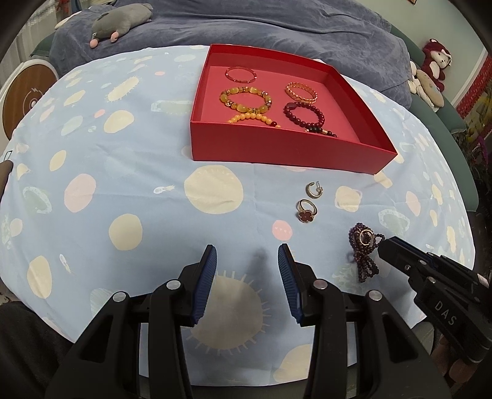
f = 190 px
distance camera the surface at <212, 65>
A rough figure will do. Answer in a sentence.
The surface at <212, 65> lies at roughly 28 cm from the camera.
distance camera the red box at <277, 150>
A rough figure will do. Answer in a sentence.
The red box at <277, 150> lies at roughly 17 cm from the camera.
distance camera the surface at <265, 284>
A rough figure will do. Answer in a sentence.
The surface at <265, 284> lies at roughly 14 cm from the camera.
